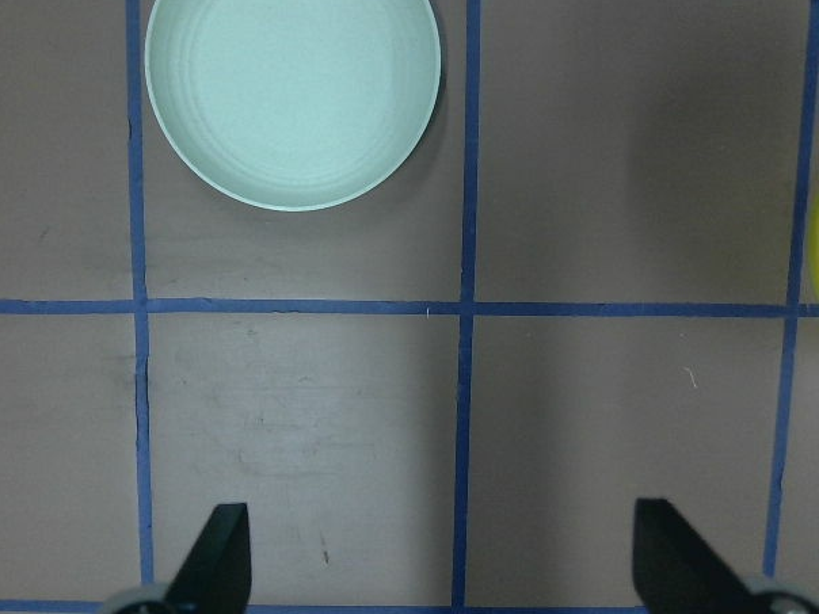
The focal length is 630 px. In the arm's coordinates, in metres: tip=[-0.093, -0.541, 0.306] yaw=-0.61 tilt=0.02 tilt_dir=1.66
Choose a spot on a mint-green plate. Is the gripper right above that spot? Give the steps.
Mint-green plate: pixel (293, 72)
Where the gripper would land: (411, 330)
Gap right in the image ≈ -0.082 m
Gap up in the image ≈ 0.187 m
Image right, in the arm's axes = (cos(yaw), sin(yaw)) = (cos(-0.61), sin(-0.61)) = (0.820, -0.573)
Image up, in the arm's axes = (-sin(yaw), cos(yaw)) = (0.573, 0.820)
Move = gap right × image right + gap up × image up = -0.082 × (0.820, -0.573) + 0.187 × (0.573, 0.820) = (0.040, 0.200) m
New position = tip + move = (-0.093, -0.541) + (0.040, 0.200) = (-0.053, -0.341) m
Length of the move = √(0.040² + 0.200²) = 0.204 m
Lined up (within 0.02 m)? 0.204 ≥ 0.02, so no
